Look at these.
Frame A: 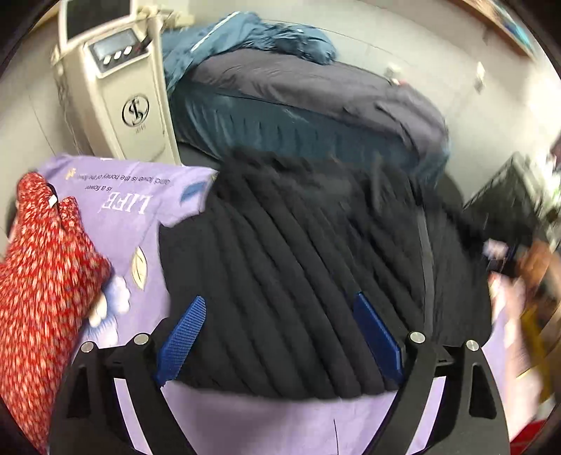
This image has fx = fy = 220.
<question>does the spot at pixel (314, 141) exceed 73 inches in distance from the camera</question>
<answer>nope</answer>
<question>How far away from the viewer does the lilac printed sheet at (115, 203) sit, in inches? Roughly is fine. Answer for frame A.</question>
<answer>~12 inches</answer>
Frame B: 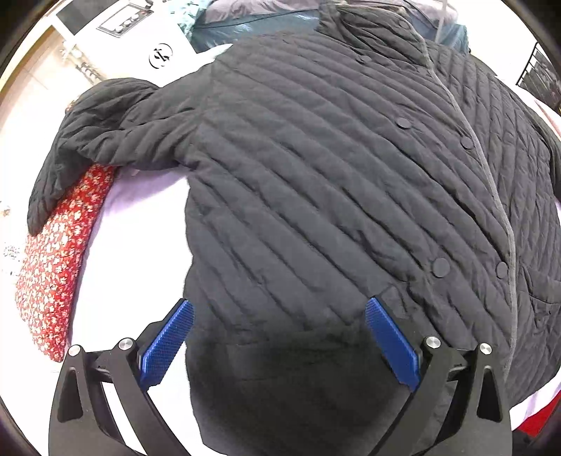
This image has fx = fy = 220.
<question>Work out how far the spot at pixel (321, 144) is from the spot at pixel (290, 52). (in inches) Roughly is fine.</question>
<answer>~6 inches</answer>
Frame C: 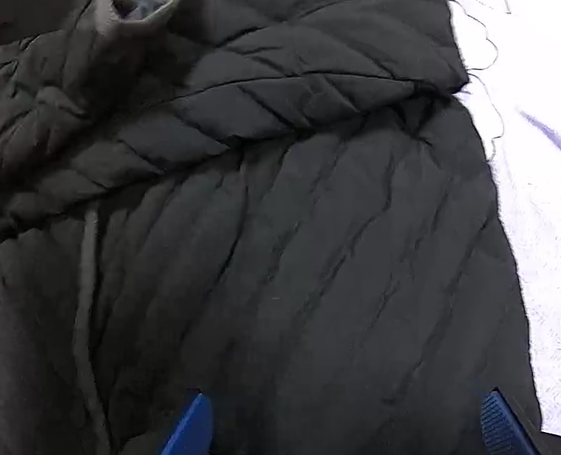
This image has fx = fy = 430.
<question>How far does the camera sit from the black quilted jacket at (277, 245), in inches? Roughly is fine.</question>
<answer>~7 inches</answer>
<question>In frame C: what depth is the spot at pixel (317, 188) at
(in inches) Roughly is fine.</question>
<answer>~7 inches</answer>
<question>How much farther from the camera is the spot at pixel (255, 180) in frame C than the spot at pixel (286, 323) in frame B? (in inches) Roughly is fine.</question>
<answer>2 inches</answer>
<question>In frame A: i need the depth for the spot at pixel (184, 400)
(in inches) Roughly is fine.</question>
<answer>~7 inches</answer>
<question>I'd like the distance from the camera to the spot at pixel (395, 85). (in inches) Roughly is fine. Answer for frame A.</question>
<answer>~30 inches</answer>
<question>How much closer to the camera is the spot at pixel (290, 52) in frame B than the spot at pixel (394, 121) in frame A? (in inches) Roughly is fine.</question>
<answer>14 inches</answer>
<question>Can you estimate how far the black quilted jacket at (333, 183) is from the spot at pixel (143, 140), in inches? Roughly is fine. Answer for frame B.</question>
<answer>~8 inches</answer>
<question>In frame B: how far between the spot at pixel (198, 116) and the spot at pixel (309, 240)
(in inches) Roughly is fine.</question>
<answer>~7 inches</answer>
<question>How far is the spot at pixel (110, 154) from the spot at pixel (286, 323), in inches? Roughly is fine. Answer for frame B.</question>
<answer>~10 inches</answer>
